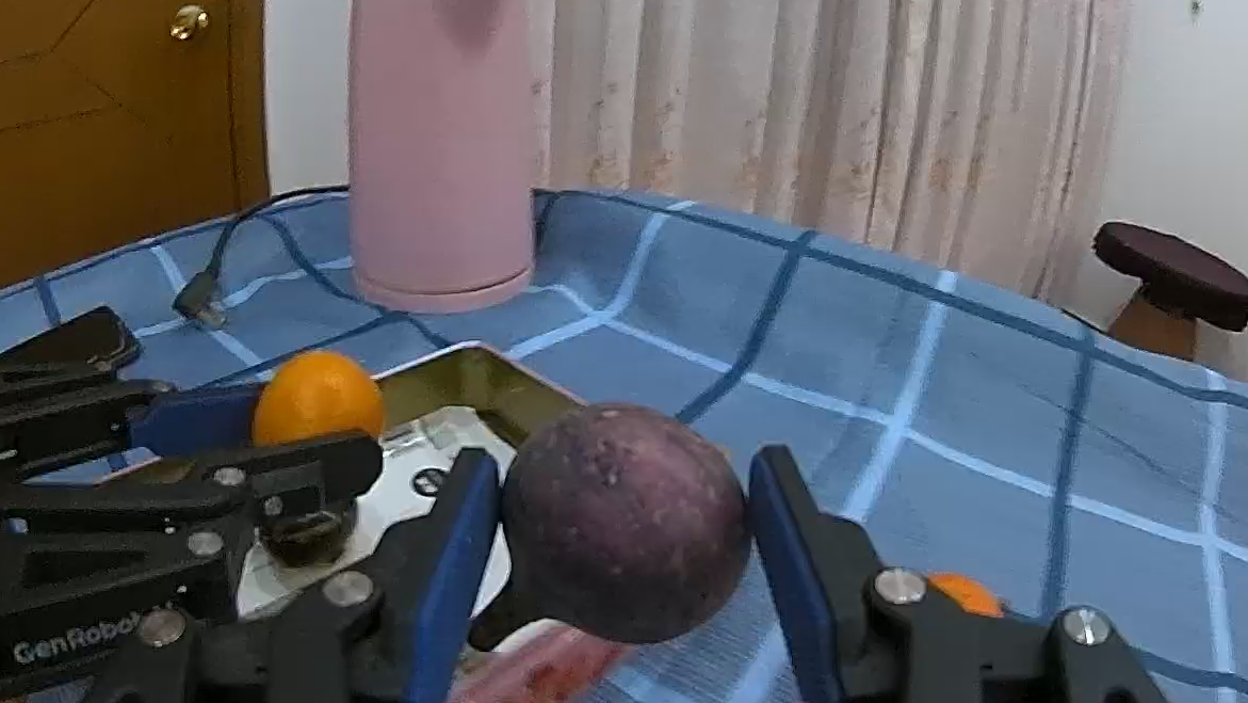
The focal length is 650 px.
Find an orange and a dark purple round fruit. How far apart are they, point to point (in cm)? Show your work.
Orange: pixel (321, 394), depth ≈ 15.9 cm
Dark purple round fruit: pixel (624, 509), depth ≈ 10.2 cm
Offset in the image plane ≈ 8.0 cm
Depth offset = 15.9 - 10.2 = 5.7 cm
Distance = √(offset in the image plane² + depth offset²) = √(8.0² + 5.7²) = 9.8 cm
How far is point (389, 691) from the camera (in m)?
0.062
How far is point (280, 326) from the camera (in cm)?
38.6
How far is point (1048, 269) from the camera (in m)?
2.031
